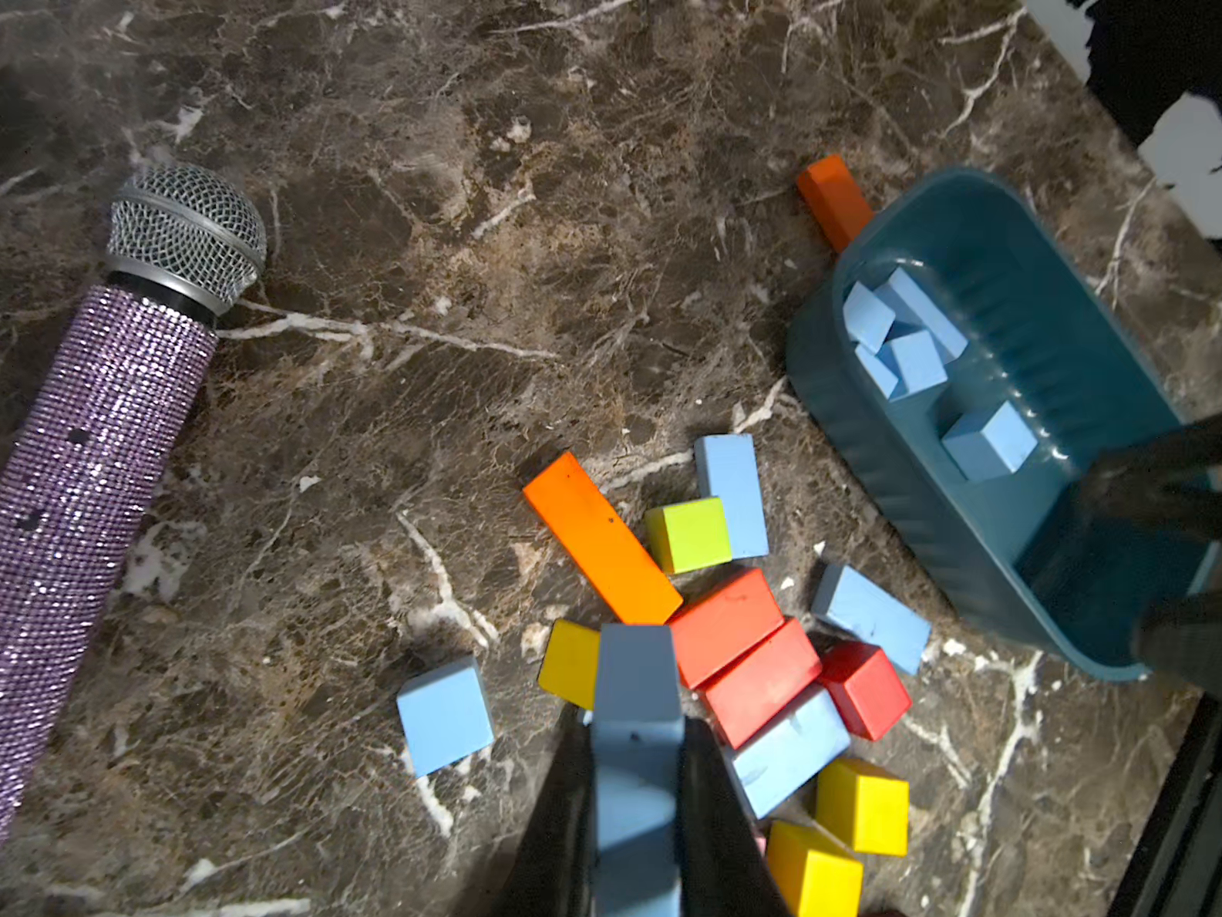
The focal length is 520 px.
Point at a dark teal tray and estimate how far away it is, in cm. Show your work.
Position in the image: (1051, 576)
Edge pixels: (897, 527), (1135, 350)
Size in pixels = sqrt((1135 - 897)^2 + (527 - 350)^2) = 297 px
Actual size: about 16.4 cm
Depth = focal length * actual size / size in pixels = 520 * 16.4 / 297 = 28.7 cm
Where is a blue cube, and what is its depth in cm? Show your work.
Position in the image: (856, 605)
Edge pixels: (820, 583), (924, 650)
Size in pixels = sqrt((924 - 820)^2 + (650 - 583)^2) = 124 px
Actual size: about 6.5 cm
Depth = focal length * actual size / size in pixels = 520 * 6.5 / 124 = 27.3 cm
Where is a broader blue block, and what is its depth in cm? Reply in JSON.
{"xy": [723, 454], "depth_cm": 26.8}
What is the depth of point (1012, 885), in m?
0.281
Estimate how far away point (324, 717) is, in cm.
21.4
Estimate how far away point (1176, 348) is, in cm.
40.4
